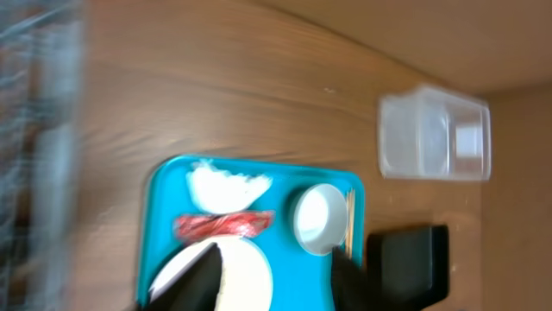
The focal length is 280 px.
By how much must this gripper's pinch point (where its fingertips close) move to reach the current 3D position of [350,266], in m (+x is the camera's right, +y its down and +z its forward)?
(0.021, -0.004, -0.020)

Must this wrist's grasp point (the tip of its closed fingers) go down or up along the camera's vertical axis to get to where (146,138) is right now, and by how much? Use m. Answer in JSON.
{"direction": "up", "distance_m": 0.058}

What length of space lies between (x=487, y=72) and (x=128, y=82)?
836 millimetres

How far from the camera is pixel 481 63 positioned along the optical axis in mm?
673

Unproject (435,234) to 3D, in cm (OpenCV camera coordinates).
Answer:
(42.1, 20.8, 74.0)

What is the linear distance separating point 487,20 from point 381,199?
39.4cm

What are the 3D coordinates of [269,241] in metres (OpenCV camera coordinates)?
(-0.012, 0.144, 0.474)

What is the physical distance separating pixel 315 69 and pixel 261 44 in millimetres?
121

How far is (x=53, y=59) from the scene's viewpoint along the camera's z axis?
1.054ft

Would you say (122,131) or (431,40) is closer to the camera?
(122,131)

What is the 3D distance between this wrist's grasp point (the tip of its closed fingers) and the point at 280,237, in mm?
405

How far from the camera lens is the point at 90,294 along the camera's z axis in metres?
0.34

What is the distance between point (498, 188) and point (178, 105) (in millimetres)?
1002

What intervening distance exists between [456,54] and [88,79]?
2.366ft

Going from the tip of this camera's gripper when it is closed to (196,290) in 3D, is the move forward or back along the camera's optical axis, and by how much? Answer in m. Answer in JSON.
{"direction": "back", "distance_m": 0.033}

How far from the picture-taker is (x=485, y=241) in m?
0.91

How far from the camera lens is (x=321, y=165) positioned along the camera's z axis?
544mm

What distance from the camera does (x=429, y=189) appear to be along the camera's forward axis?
0.75m

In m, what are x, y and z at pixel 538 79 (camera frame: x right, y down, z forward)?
(0.705, -0.208, 0.748)

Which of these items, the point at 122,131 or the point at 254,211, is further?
the point at 254,211

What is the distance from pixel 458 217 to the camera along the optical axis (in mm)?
830

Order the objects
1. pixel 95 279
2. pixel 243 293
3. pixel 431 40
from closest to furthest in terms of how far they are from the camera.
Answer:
pixel 95 279 < pixel 243 293 < pixel 431 40

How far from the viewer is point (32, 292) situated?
30.2 centimetres

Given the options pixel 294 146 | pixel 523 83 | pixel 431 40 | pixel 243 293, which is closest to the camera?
pixel 243 293

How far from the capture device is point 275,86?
0.49 metres

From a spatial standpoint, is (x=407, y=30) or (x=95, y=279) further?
(x=407, y=30)

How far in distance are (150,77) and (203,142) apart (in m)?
0.11
